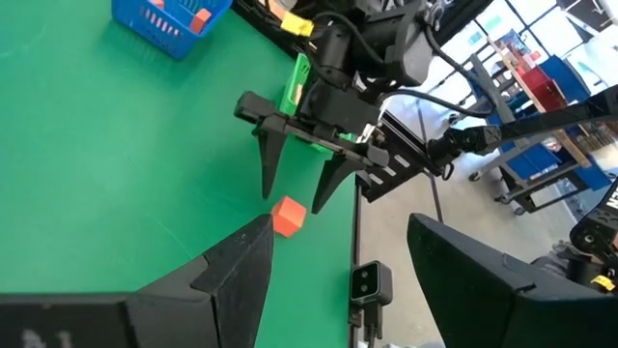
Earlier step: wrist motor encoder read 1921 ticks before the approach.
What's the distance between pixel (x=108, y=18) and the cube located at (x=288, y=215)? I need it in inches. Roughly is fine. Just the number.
13
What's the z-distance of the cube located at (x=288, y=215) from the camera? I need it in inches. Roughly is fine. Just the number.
14
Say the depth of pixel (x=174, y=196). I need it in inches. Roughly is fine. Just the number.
12
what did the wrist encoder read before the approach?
1921 ticks
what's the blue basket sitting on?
The blue basket is sitting on the green work surface.
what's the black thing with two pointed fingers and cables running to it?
It's the gripper on another robot arm.
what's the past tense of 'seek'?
The past tense of 'seek' is 'sought'.
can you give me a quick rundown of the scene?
A black robot gripper is reaching over a green work surface, with its fingers near a small orange block. Blue and green baskets are near the top, and this camera's own black gripper jaws show at the bottom. A cart with blue bins stands on the floor in the background.
